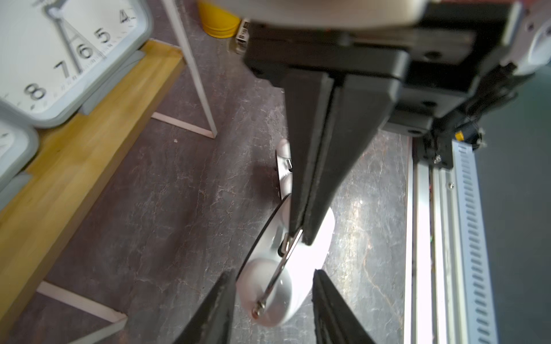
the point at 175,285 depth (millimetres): 272
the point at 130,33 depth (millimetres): 199
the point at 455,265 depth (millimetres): 305
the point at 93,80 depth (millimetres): 178
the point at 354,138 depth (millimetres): 81
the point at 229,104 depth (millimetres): 395
